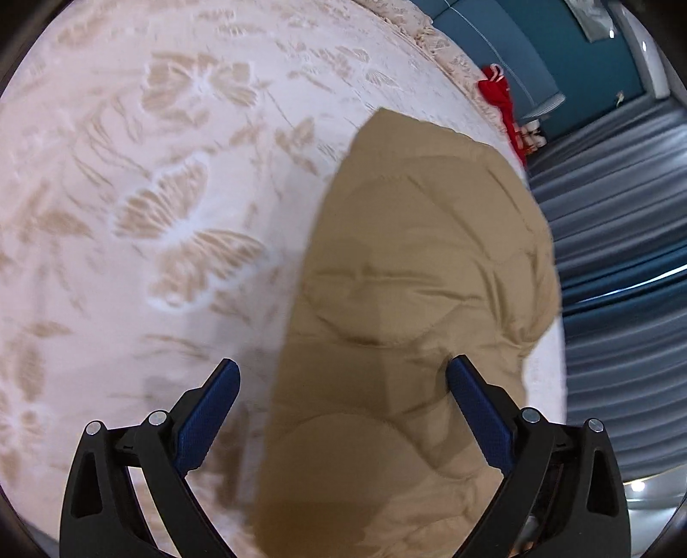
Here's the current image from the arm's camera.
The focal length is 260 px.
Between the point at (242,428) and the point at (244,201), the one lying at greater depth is the point at (244,201).
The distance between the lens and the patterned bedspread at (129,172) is 0.120 metres.
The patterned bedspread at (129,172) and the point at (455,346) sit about 0.223 metres from each other.
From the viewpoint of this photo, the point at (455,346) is 0.121 metres away.
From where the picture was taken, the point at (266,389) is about 0.145 metres away.
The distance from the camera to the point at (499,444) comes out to 0.062 metres.
